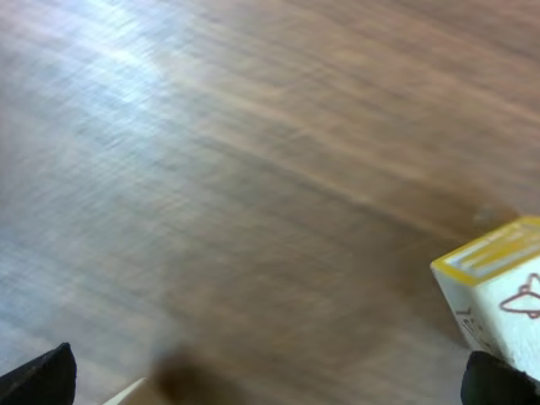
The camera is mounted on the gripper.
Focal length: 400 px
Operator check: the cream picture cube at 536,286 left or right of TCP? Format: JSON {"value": "right"}
